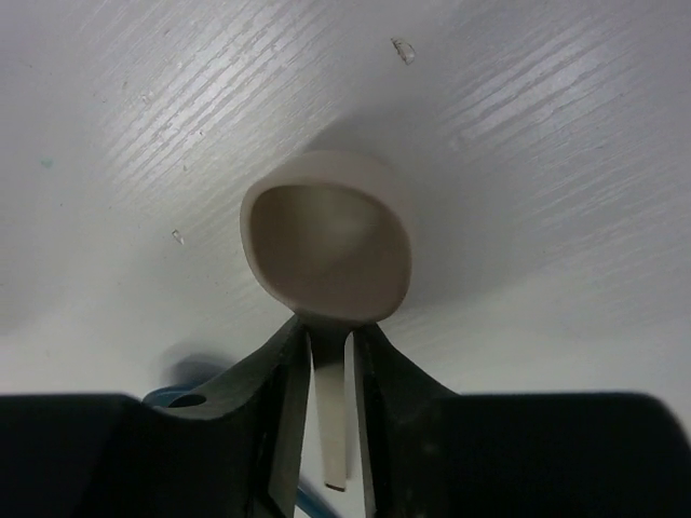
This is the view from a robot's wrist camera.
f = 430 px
Please tell me whether the spot at (x=72, y=272) or the spot at (x=664, y=189) is farther from the camera. -> the spot at (x=72, y=272)
How far does the beige spoon at (x=329, y=254) lie from the point of view of this shot? Give it in millimetres. -> 123 mm
depth from camera for the spot at (x=457, y=26)
Give it in millimetres. -> 99 mm
Depth of the spot at (x=663, y=70) from the viewer? Give it in millimetres. -> 100 mm
please estimate depth for the spot at (x=472, y=21)
Give it in millimetres. -> 98 mm
How far off is the spot at (x=519, y=153) from whoever took this picture? Give it in millimetres. -> 114 mm
Can you estimate how far the spot at (x=457, y=26) is from the beige spoon at (x=329, y=254)? Give it in millimetres. -> 66 mm
depth from camera for the spot at (x=177, y=15)
Give it in millimetres. -> 104 mm
